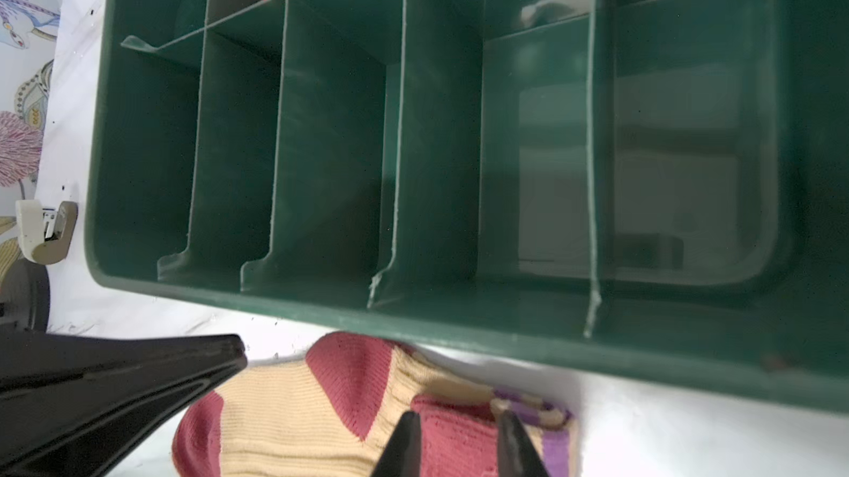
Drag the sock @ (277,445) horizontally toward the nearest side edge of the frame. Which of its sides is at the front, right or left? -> left
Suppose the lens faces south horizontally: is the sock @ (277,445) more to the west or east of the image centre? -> east
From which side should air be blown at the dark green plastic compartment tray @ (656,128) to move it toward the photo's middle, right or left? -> right
